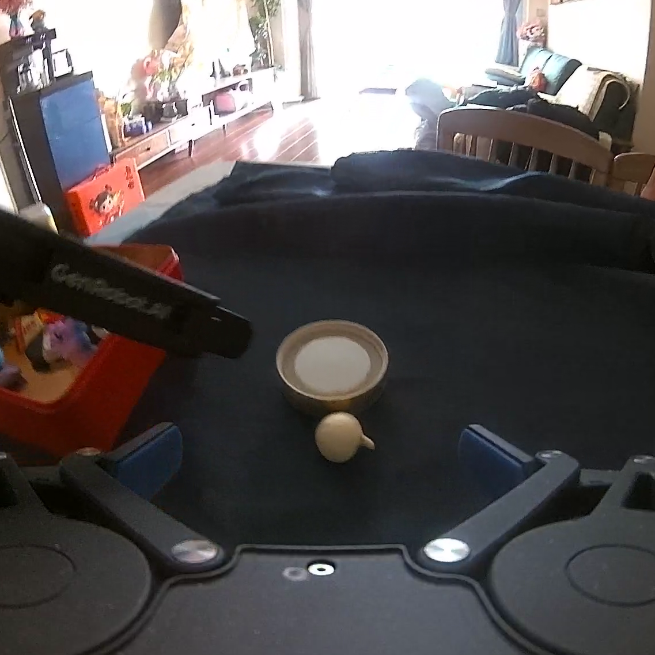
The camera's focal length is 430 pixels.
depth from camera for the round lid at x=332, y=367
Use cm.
~29.0 centimetres.
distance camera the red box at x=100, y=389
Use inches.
~9.8 inches.
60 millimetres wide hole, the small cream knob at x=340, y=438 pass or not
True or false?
True.
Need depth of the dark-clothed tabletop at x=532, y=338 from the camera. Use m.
~0.326 metres.
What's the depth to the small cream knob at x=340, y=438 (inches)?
~9.6 inches.
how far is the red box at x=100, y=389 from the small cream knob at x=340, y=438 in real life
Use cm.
~15.5 centimetres.
